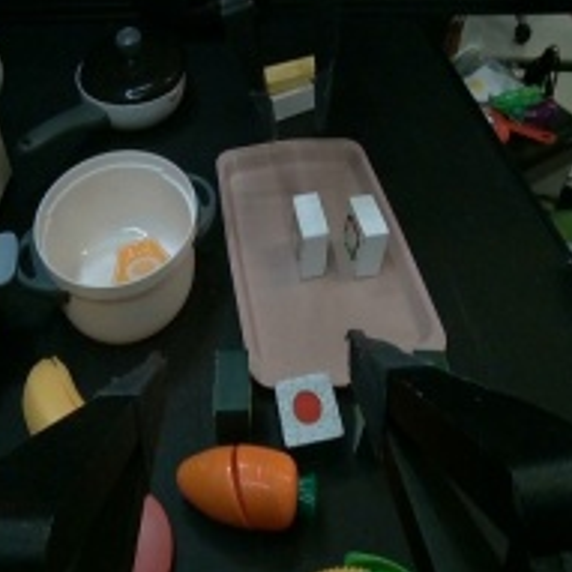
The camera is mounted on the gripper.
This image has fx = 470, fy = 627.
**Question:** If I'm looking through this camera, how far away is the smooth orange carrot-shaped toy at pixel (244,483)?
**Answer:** 0.252 metres

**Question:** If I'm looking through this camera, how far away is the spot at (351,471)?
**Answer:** 0.294 metres

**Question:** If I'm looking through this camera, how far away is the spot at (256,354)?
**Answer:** 0.327 metres

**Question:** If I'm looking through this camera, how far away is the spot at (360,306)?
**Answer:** 0.370 metres

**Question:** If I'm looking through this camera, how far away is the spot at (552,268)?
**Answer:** 0.413 metres

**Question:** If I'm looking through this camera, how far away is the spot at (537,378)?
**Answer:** 0.349 metres

